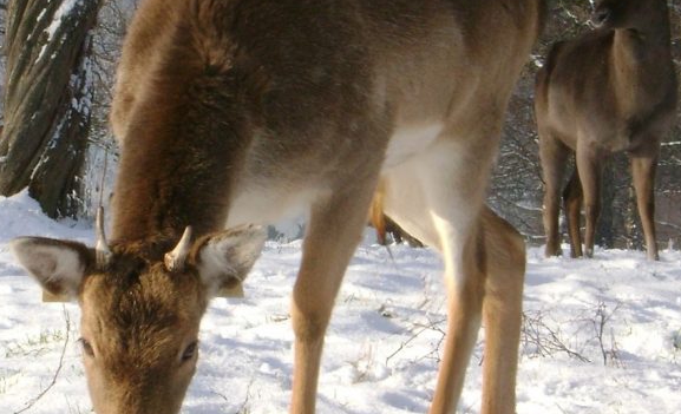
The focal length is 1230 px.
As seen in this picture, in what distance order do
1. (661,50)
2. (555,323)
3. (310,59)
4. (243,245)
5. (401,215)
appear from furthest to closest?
(661,50) > (555,323) > (401,215) > (310,59) > (243,245)

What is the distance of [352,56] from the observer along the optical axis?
4.51 metres

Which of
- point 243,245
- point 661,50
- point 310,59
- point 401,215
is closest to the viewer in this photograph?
point 243,245

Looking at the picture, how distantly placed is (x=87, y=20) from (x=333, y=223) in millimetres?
7219

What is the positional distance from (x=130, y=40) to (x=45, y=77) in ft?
21.5

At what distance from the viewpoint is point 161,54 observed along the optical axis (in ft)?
13.9

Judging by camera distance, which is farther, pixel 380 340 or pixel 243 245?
pixel 380 340

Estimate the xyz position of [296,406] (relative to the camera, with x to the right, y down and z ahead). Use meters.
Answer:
(-0.15, 0.68, 4.23)

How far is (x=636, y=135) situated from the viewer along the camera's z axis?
1227cm

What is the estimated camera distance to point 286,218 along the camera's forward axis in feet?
14.9

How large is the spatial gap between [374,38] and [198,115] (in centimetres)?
99

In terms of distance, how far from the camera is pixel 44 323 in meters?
6.40

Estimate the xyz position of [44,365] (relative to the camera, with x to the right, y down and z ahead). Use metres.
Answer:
(-1.31, 0.70, 5.39)

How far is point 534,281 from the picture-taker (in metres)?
8.62

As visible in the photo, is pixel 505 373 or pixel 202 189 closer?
pixel 202 189

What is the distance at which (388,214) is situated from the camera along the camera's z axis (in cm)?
570

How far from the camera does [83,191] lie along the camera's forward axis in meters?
11.3

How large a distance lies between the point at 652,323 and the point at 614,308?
1.26 feet

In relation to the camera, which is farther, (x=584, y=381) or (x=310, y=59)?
(x=584, y=381)

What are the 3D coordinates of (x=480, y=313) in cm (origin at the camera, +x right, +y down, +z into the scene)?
(58, 44, 518)

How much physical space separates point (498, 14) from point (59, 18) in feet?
20.5

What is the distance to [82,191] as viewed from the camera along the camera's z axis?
11321 mm

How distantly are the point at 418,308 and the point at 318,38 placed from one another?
3.15 m
